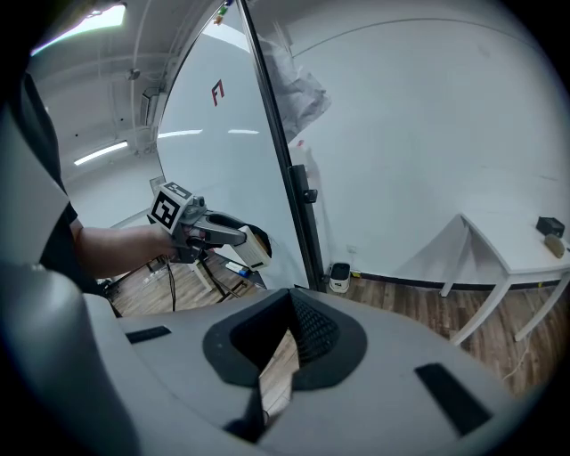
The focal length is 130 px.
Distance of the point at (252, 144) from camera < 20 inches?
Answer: Yes.
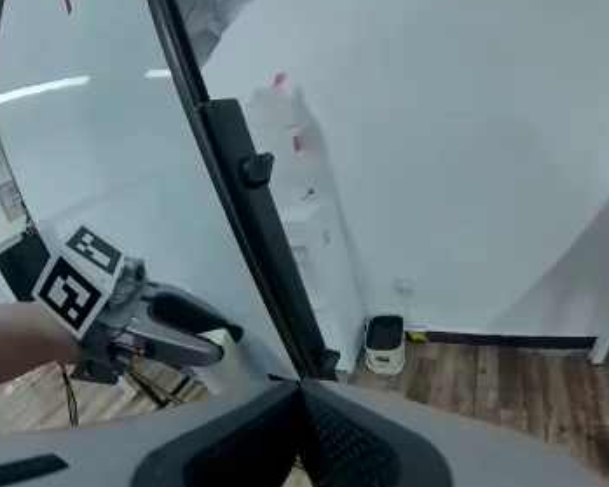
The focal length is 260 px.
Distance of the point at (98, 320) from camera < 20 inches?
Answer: Yes.
